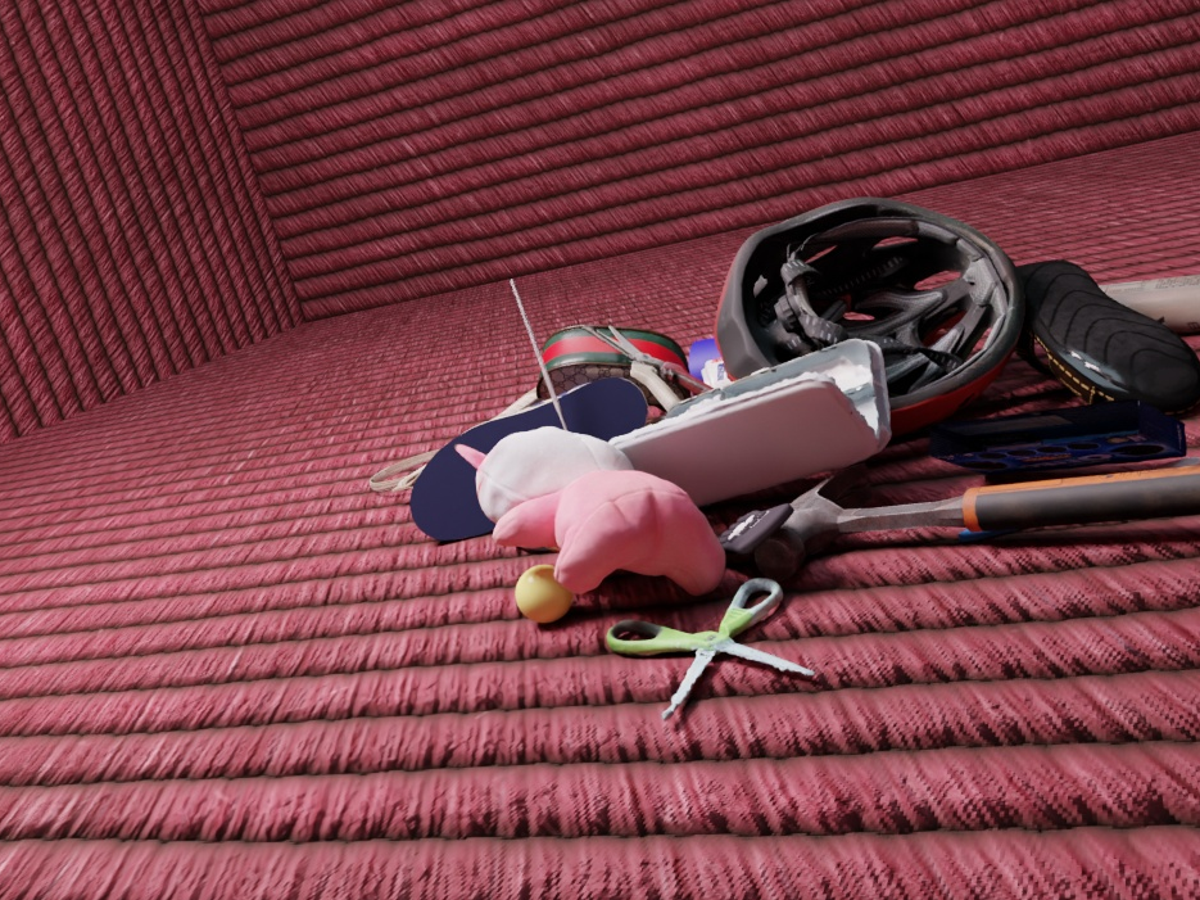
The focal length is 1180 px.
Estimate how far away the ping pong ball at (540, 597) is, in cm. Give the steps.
Edge pixels: (524, 572), (558, 619)
Physical span ≈ 4.1 cm
Span in pixels = sqrt((558 - 524)^2 + (619 - 572)^2) = 58 px
Depth = focal length * physical span / span in pixels = 1180 * 4.1 / 58 = 83.4 cm
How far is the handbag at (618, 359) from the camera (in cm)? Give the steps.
Edge pixels: (539, 355), (710, 388)
Physical span ≈ 17.8 cm
Span in pixels = sqrt((710 - 539)^2 + (388 - 355)^2) = 174 px
Depth = focal length * physical span / span in pixels = 1180 * 17.8 / 174 = 120.7 cm
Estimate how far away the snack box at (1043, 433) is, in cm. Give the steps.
Edge pixels: (930, 453), (1183, 425)
Physical span ≈ 17.4 cm
Span in pixels = sqrt((1183 - 930)^2 + (453 - 425)^2) = 255 px
Depth = focal length * physical span / span in pixels = 1180 * 17.4 / 255 = 80.5 cm
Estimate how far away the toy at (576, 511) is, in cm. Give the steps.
Edge pixels: (466, 446), (704, 593)
Physical span ≈ 19.8 cm
Span in pixels = sqrt((704 - 466)^2 + (593 - 446)^2) = 280 px
Depth = focal length * physical span / span in pixels = 1180 * 19.8 / 280 = 83.4 cm
